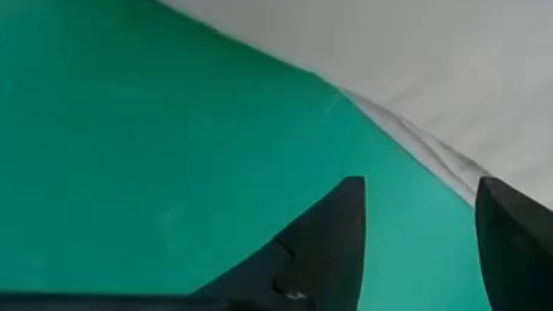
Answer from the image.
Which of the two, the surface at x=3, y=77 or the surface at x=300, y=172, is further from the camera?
surface at x=300, y=172
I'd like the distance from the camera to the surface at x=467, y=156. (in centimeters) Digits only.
18.1
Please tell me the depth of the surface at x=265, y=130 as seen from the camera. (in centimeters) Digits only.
15.4
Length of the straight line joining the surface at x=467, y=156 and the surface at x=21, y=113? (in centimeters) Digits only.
14.6
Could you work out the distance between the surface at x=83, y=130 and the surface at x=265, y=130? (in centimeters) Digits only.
5.0
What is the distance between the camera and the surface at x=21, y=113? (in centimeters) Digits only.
13.4
